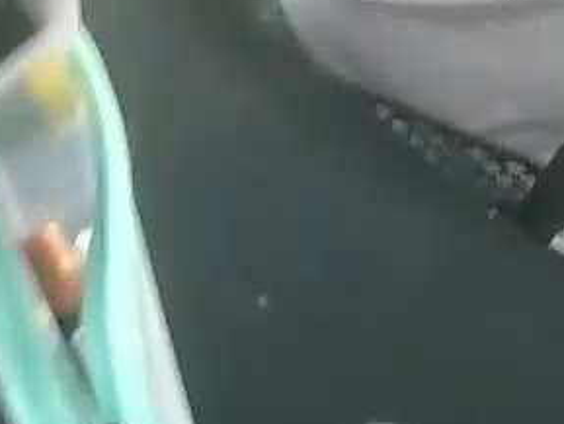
- how far is the spot at pixel 324,405 from the spot at pixel 360,356 in real life
(in cm)
- 3.6 cm
- For the log: distance between the spot at pixel 518,374 and the spot at pixel 295,190? (in cm)
- Around 14.7 cm.
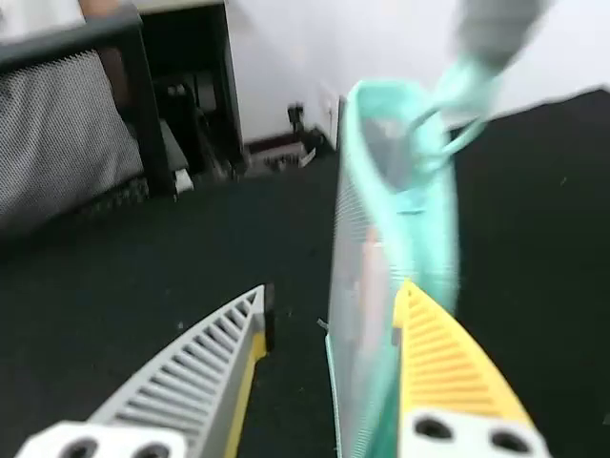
- how far is the spot at pixel 457,168 from the spot at pixel 242,400 in real life
(in cm)
- 51.0 cm
- For the log: distance between the spot at pixel 185,346 and the spot at pixel 205,199? (in cm)
- Around 43.0 cm.
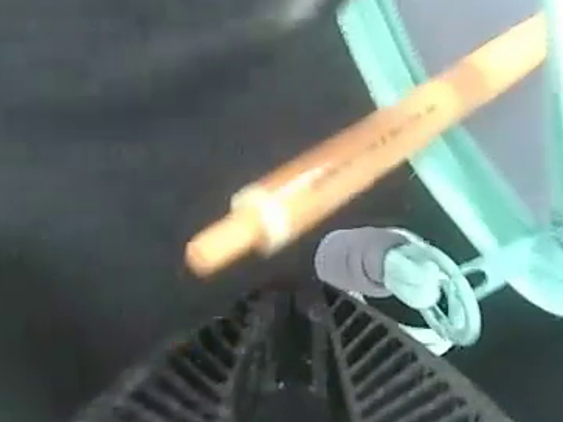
- how far is the spot at pixel 10,346 from the spot at pixel 439,387 in real life
(in cm)
- 19.5 cm
- For the log: distance between the spot at pixel 213,416 and the spot at pixel 487,311? (in cm)
- Around 18.5 cm.
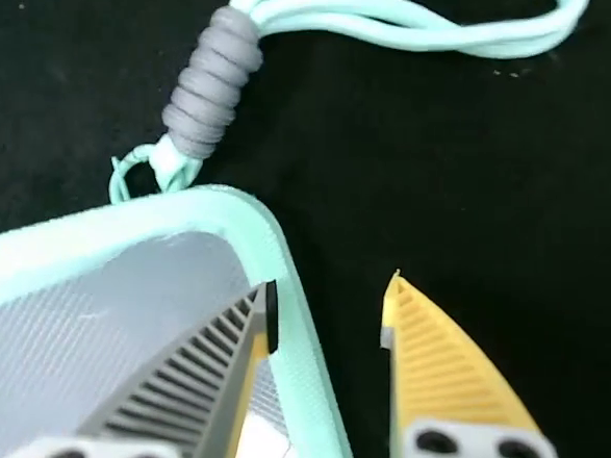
- how far is the spot at pixel 361,374 from the spot at pixel 605,447 in real life
(in cm)
- 7.4 cm
- For the log: distance between the spot at pixel 344,120 and the spot at pixel 422,345? (in cm)
- Around 6.6 cm.
